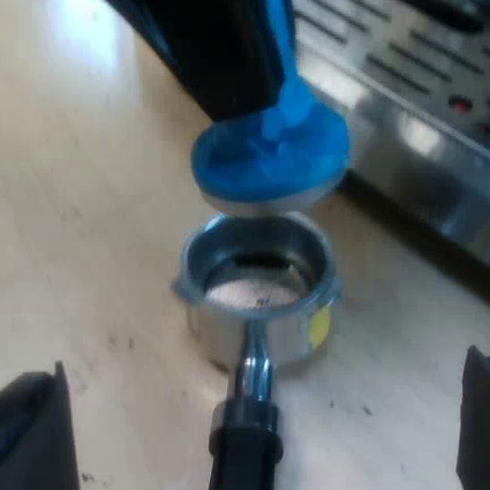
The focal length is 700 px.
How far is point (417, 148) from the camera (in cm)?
29.0
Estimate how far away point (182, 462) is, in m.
0.25
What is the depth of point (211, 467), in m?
0.25
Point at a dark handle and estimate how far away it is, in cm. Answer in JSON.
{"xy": [247, 453], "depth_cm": 22.6}
